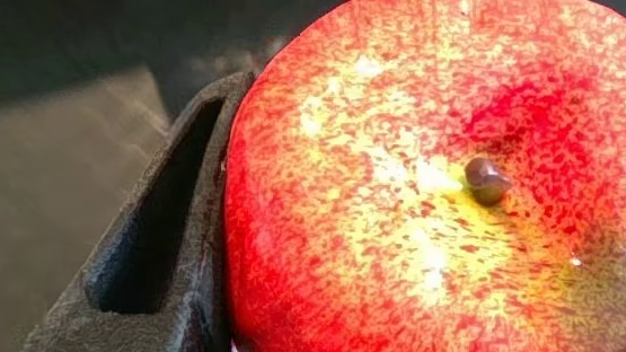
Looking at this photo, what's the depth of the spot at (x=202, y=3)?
242 mm
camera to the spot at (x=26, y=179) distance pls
229 mm
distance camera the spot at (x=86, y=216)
222 mm
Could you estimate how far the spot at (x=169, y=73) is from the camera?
234 mm
